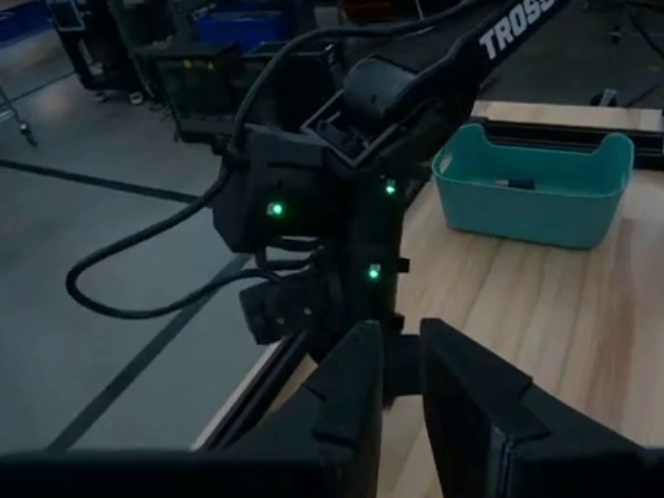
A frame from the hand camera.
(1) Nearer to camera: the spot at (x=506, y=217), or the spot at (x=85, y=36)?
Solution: the spot at (x=506, y=217)
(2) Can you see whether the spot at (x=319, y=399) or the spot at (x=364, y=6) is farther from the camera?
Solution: the spot at (x=364, y=6)
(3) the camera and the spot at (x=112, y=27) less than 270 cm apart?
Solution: no
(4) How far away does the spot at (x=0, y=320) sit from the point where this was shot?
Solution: 197 cm
